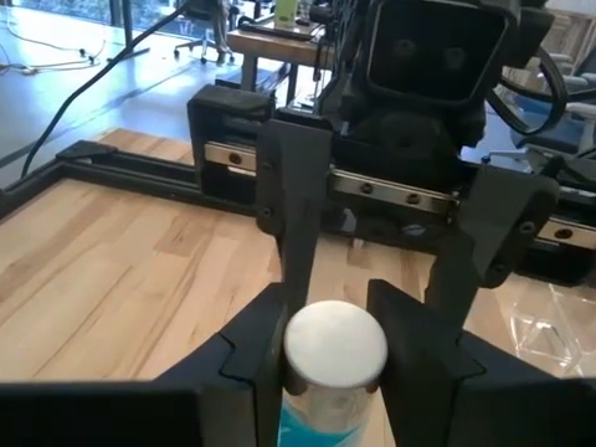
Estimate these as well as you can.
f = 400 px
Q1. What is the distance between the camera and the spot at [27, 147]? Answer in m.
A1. 2.387 m

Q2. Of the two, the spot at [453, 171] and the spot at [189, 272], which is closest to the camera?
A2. the spot at [453, 171]

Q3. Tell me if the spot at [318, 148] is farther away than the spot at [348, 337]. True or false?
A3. true

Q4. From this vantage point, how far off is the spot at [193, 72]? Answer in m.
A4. 4.087 m

